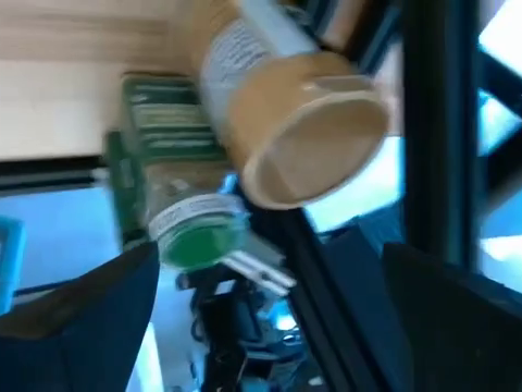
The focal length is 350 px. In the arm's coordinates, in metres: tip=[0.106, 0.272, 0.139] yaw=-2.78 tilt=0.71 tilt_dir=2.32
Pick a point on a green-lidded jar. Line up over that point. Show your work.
Green-lidded jar: at (186, 207)
Where the gripper would land: (234, 140)
Offset right in the picture ≈ -0.024 m
Offset up in the picture ≈ -0.026 m
Picture right, in the arm's axes = (cos(yaw), sin(yaw)) = (cos(-2.78), sin(-2.78)) = (-0.935, -0.354)
Picture up, in the arm's axes = (-sin(yaw), cos(yaw)) = (0.354, -0.935)
Move = offset right × picture right + offset up × picture up = -0.024 × (-0.935, -0.354) + (-0.026) × (0.354, -0.935) = (0.013, 0.033) m
Target = tip + move = (0.106, 0.272) + (0.013, 0.033) = (0.119, 0.305) m
Distance to move = √(0.013² + 0.033²) = 0.035 m
Lined up to begin with (within 0.02 m)? 0.035 ≥ 0.02, so no
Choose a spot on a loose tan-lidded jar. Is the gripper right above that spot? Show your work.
Loose tan-lidded jar: at (299, 120)
Where the gripper would land: (234, 140)
Offset right in the picture ≈ 0.018 m
Offset up in the picture ≈ 0.019 m
Picture right, in the arm's axes = (cos(yaw), sin(yaw)) = (cos(-2.78), sin(-2.78)) = (-0.935, -0.354)
Picture up, in the arm's axes = (-sin(yaw), cos(yaw)) = (0.354, -0.935)
Move = offset right × picture right + offset up × picture up = 0.018 × (-0.935, -0.354) + 0.019 × (0.354, -0.935) = (-0.010, -0.024) m
Target = tip + move = (0.106, 0.272) + (-0.010, -0.024) = (0.096, 0.248) m
Distance to move = √((-0.010)² + (-0.024)²) = 0.026 m
Lined up (within 0.02 m)? 0.026 ≥ 0.02, so no
